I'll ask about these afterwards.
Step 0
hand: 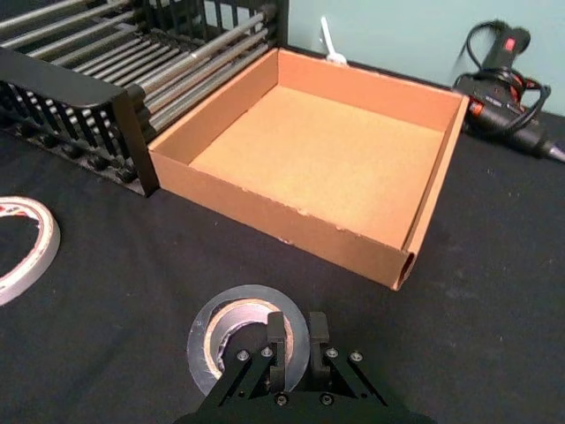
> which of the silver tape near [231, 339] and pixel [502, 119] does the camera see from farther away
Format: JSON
{"estimate": "pixel [502, 119]"}
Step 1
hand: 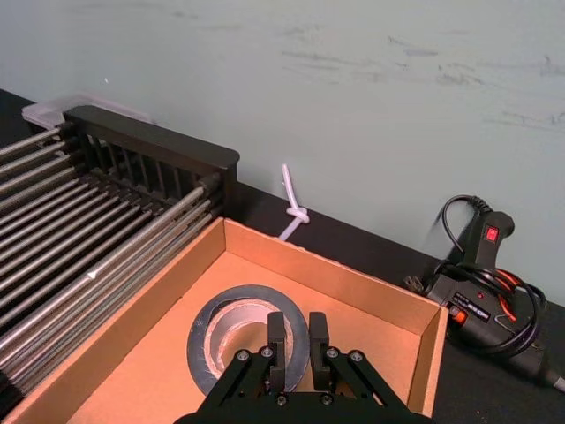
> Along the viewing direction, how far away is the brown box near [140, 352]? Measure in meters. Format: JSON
{"estimate_m": 0.252}
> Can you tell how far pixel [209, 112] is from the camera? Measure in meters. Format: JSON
{"estimate_m": 0.417}
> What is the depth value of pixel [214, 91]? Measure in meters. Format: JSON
{"estimate_m": 0.396}
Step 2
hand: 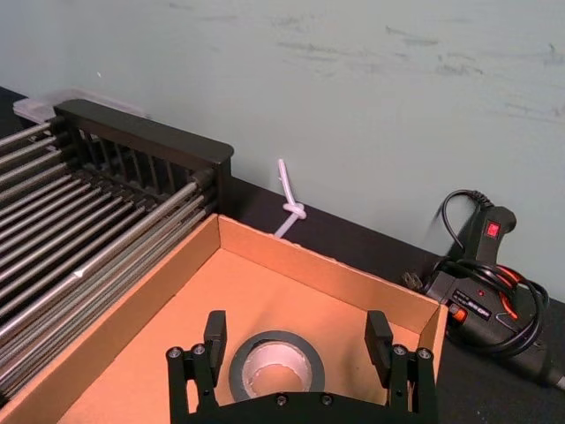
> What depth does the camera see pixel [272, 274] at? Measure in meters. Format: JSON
{"estimate_m": 0.309}
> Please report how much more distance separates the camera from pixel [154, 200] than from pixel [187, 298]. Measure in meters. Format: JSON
{"estimate_m": 0.077}
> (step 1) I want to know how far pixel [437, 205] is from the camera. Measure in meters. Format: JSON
{"estimate_m": 0.328}
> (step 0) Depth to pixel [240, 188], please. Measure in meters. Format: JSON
{"estimate_m": 0.230}
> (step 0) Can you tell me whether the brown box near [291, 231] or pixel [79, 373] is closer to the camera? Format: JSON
{"estimate": "pixel [79, 373]"}
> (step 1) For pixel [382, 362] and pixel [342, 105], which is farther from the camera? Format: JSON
{"estimate": "pixel [342, 105]"}
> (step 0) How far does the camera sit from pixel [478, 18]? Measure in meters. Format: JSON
{"estimate_m": 0.356}
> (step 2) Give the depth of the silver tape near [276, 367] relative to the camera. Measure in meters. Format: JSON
{"estimate_m": 0.242}
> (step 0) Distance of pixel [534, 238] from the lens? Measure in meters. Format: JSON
{"estimate_m": 0.251}
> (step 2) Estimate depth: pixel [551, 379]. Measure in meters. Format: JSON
{"estimate_m": 0.232}
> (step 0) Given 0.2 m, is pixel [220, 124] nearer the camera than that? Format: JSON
{"estimate": false}
